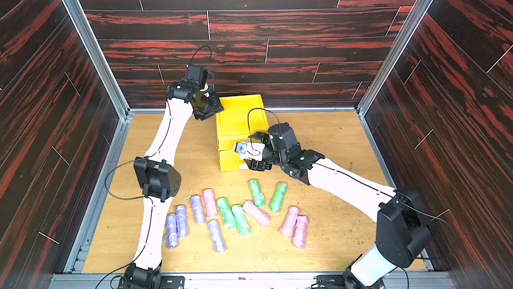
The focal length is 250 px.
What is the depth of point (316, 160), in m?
0.616
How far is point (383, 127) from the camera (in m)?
1.098
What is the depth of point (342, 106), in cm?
130.4
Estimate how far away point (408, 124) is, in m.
0.931
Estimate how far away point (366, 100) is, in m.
1.186
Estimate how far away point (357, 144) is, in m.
1.117
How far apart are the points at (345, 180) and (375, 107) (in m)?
0.802
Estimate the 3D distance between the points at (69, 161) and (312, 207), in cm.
88.0
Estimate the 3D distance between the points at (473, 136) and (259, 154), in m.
0.586
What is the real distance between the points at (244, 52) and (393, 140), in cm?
71.6
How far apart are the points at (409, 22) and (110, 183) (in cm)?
127.6
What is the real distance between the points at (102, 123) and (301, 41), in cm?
89.4
